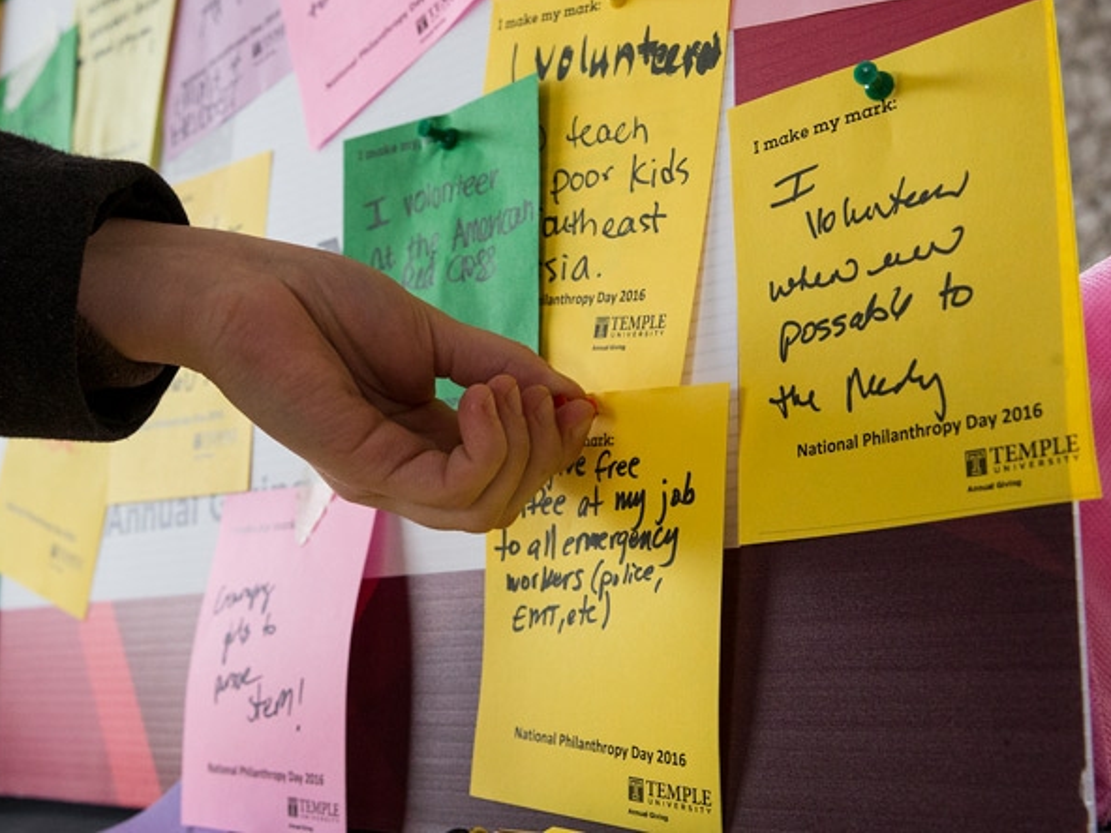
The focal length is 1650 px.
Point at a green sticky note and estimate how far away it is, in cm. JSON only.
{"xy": [455, 212], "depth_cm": 58.4}
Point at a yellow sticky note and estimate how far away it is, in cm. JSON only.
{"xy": [911, 291], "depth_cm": 46.1}
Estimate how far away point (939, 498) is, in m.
0.45
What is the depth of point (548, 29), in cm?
56.2
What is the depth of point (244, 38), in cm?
70.7
